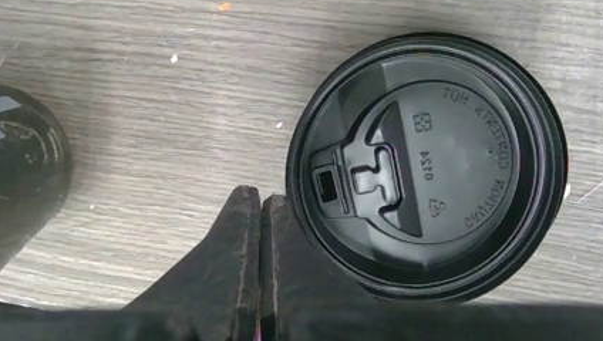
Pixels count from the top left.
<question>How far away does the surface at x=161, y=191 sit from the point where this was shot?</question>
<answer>0.26 m</answer>
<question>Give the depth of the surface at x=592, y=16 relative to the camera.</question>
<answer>0.22 m</answer>
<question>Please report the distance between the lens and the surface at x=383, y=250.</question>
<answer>0.23 m</answer>
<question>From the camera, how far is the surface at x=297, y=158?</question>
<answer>0.22 m</answer>
